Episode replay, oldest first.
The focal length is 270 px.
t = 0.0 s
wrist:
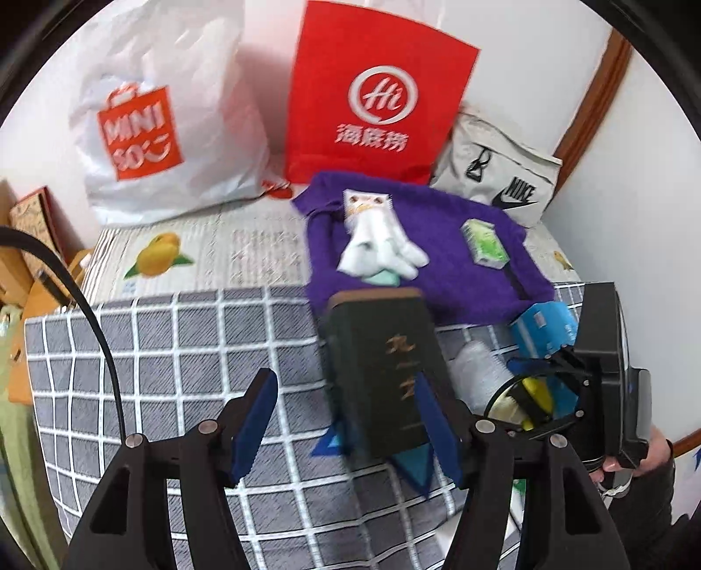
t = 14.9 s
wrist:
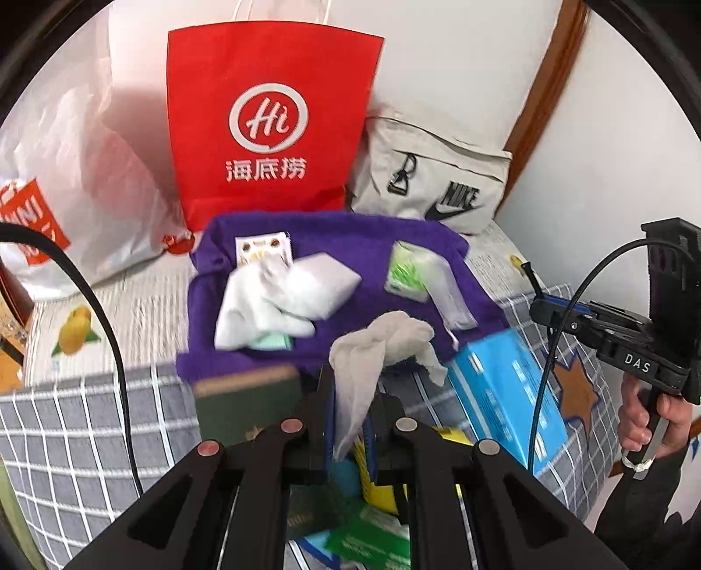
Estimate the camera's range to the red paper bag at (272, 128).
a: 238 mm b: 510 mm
a: 238 mm

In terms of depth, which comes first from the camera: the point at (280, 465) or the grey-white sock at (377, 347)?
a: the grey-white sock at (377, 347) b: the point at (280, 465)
b: the point at (280, 465)

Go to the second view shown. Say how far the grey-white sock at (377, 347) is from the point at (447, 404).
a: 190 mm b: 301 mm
a: 190 mm

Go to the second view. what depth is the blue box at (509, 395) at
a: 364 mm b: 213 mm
b: 213 mm

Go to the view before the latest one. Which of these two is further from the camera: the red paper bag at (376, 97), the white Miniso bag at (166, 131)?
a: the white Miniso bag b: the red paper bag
b: the red paper bag

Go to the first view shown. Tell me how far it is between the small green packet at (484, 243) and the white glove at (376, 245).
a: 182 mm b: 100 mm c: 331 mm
a: 182 mm

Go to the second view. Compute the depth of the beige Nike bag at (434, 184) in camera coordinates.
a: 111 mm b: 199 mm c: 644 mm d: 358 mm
d: 358 mm

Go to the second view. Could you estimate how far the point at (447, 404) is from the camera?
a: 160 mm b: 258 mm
b: 258 mm

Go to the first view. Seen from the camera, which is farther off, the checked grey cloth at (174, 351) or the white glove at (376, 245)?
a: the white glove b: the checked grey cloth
a: the white glove

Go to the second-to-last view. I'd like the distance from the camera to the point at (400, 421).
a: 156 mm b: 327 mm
a: 156 mm

